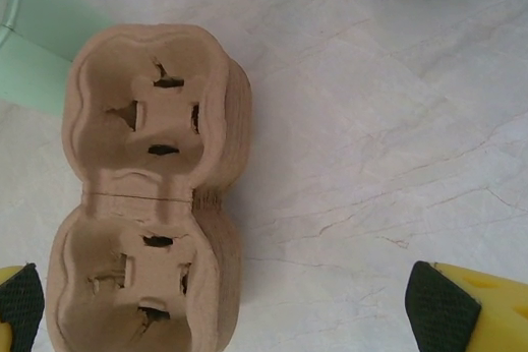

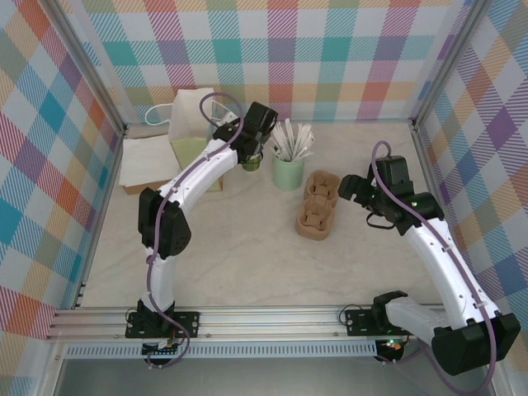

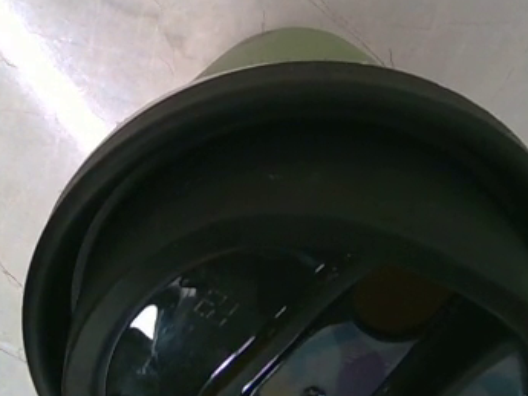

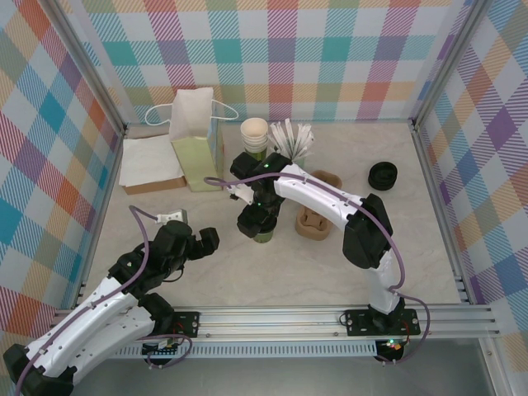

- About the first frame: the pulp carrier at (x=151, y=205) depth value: 9.0 inches
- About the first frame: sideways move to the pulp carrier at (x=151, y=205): 1.6 inches to the left
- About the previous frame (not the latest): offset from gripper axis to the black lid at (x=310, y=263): 0.3 inches to the right / 0.6 inches up
